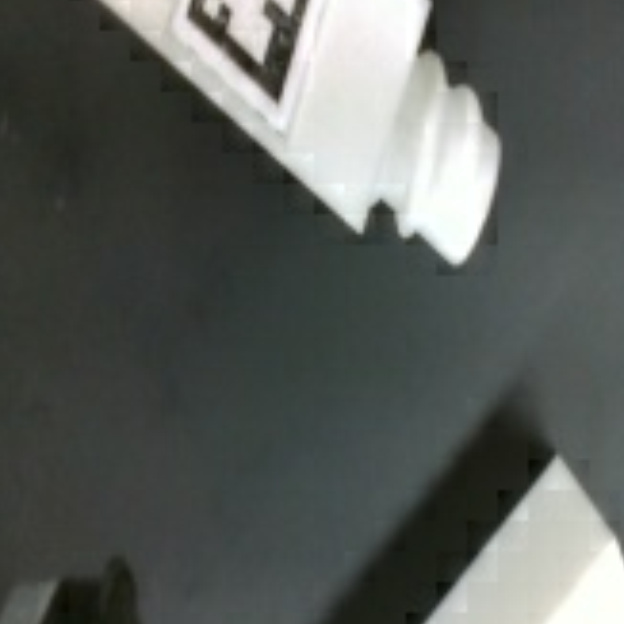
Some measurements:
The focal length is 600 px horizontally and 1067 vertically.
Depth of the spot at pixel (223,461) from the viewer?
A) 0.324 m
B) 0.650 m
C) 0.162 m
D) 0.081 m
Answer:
C) 0.162 m
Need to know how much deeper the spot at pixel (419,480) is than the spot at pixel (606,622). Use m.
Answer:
0.022 m.
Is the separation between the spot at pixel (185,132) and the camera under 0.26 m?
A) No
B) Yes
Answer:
B) Yes
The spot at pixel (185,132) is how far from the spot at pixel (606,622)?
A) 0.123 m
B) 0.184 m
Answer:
A) 0.123 m
